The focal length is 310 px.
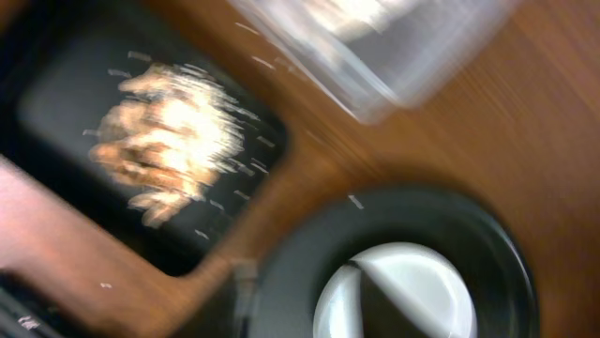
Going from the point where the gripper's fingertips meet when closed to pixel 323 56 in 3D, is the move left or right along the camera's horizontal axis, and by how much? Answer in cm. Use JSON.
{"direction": "right", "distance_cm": 2.6}

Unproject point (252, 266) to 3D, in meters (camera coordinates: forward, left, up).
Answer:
(0.341, 0.054, -0.107)

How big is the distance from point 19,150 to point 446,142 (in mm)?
462

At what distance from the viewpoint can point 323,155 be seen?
34.4 centimetres

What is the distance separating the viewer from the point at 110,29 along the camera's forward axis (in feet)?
1.021

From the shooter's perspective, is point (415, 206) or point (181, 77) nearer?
point (181, 77)

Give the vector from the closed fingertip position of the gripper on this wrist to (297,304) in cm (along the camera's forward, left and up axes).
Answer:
(24.9, 0.3, -11.9)

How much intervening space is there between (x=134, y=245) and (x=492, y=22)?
0.478m

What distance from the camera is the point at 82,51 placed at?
1.016 feet

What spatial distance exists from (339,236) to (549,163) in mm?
281

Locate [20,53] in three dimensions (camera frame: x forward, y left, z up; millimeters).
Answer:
(297, 276, 115)

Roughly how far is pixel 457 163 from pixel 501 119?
0.078 metres

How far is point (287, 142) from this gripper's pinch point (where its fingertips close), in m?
0.252

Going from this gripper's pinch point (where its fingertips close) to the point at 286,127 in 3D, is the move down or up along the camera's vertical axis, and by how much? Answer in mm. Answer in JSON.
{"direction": "up", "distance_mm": 81}

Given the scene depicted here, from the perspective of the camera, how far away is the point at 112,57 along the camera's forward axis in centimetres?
31.3

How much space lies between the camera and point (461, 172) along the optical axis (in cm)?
36.4

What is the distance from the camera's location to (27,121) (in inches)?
12.10

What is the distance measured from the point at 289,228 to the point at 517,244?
287 millimetres

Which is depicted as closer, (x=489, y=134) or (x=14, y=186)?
(x=14, y=186)

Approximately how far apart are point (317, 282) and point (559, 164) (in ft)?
1.099

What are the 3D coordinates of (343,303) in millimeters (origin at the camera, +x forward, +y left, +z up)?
(351, -49, -154)

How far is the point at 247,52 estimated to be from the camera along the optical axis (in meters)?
0.329

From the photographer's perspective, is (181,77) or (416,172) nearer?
(181,77)

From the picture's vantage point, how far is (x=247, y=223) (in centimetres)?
33.8

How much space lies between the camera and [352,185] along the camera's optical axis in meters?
0.349
